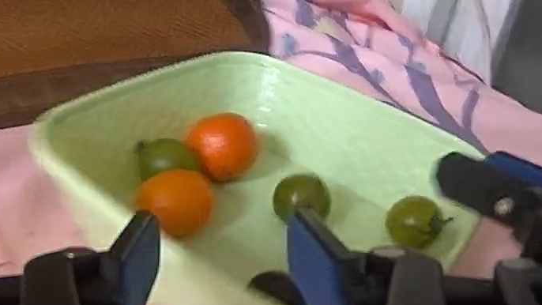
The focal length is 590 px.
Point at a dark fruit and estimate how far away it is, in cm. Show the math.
Position in the image: (295, 192)
Edges: (273, 200), (329, 194)
Size in the image = √((329 - 273)² + (200 - 194)²) = 56 px
Actual size ≈ 2.8 cm
Depth = focal length × actual size / size in the image = 590 × 2.8 / 56 = 29.5 cm
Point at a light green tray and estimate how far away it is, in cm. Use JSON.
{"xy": [374, 152], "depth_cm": 31.5}
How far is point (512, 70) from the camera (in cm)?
59.6
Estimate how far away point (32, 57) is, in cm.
38.5
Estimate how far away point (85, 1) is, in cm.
41.4
